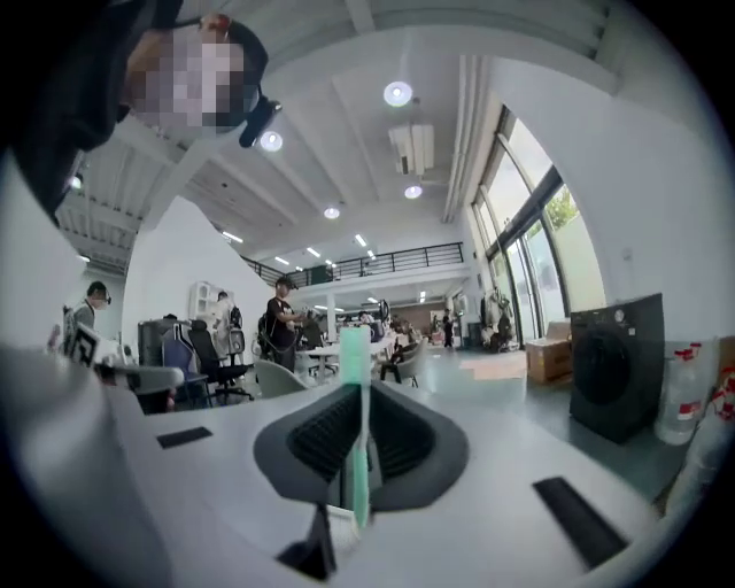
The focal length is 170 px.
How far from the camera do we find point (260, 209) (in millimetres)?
5998

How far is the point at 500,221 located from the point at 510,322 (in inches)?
98.51

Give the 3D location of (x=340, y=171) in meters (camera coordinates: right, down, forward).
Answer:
(-0.924, -4.023, 4.923)

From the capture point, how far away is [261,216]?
6375mm

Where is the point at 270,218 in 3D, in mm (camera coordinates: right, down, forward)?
(-4287, -3325, 6616)

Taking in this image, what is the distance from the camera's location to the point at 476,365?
2.865 m

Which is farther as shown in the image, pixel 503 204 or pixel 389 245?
pixel 389 245

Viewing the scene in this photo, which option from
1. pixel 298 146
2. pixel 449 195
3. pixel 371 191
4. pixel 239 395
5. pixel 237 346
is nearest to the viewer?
pixel 239 395

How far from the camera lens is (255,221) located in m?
6.588

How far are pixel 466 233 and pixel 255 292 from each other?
6769 millimetres

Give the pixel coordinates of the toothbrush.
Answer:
(361, 485)

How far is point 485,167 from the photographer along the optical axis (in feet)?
11.080

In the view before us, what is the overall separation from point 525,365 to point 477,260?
3431mm

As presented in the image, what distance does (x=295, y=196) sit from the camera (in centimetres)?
574.4

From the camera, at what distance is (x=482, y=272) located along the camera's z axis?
176.02 inches

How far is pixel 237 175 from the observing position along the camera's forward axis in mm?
4102

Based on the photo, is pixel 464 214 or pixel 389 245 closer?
pixel 464 214

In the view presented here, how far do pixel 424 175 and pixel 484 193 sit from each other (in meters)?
1.920
